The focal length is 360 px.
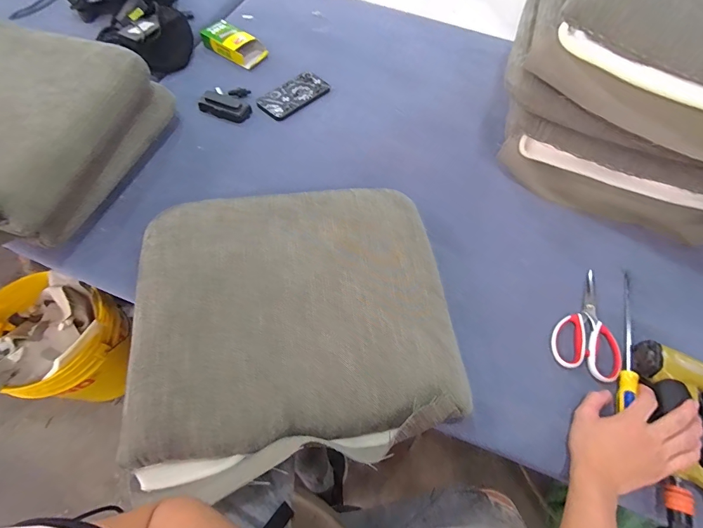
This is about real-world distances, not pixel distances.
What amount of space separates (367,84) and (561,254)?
55.7 centimetres

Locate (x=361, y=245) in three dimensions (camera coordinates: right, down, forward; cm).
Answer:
(1.6, -2.8, 54.2)

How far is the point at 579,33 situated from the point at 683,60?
136 mm

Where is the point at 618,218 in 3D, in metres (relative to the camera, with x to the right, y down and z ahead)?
(0.518, -0.088, 0.692)

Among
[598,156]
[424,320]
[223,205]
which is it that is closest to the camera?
[424,320]

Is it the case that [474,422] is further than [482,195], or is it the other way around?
[482,195]

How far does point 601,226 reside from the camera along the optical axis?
0.681 meters

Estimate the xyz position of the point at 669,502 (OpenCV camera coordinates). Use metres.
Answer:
(0.396, 0.297, 0.445)

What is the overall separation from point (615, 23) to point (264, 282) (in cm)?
60.3

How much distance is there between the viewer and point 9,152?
495 millimetres

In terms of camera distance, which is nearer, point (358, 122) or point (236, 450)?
point (236, 450)

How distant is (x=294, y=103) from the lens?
2.495 feet

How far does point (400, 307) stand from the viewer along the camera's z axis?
499 mm

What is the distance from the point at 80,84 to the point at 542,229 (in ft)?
2.691

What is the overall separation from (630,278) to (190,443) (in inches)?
28.80

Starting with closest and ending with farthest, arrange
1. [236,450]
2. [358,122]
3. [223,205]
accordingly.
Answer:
[236,450], [223,205], [358,122]

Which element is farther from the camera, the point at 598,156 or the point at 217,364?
the point at 598,156

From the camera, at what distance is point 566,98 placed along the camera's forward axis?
1.858ft

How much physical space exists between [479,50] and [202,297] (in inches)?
33.52

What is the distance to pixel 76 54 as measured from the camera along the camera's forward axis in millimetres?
573

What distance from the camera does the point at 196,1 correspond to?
0.918m

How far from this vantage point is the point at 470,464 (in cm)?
113.2

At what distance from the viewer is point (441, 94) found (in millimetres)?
830
